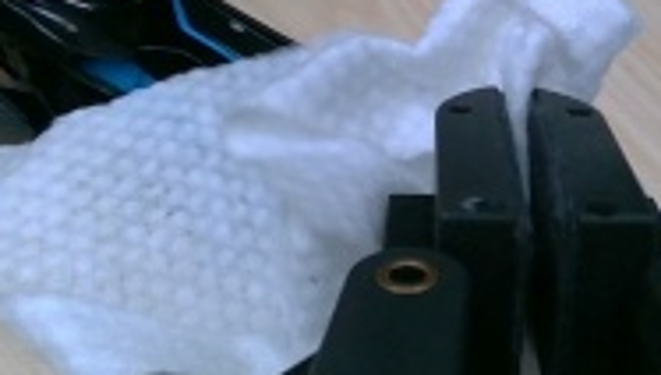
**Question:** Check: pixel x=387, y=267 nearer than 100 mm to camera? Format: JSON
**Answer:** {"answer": true}

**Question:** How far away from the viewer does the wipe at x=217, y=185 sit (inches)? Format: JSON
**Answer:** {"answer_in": 4.4}

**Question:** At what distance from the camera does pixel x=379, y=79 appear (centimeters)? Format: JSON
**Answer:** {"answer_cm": 10.8}

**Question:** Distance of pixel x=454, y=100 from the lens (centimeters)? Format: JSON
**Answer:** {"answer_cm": 9.7}

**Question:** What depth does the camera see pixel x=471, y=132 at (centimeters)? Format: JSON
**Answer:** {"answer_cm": 8.9}

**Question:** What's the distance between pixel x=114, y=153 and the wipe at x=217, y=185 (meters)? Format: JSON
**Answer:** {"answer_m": 0.015}

